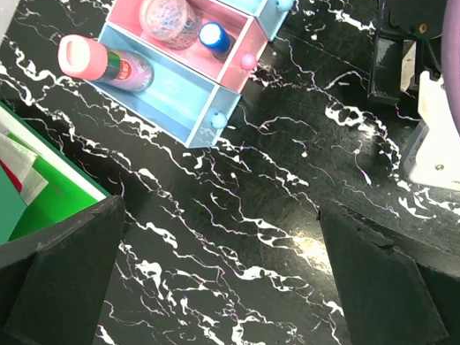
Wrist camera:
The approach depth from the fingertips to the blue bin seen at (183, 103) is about 0.263 meters.
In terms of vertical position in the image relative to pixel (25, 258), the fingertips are further up.
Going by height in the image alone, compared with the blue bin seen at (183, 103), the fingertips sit lower.
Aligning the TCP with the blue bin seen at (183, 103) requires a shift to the left.
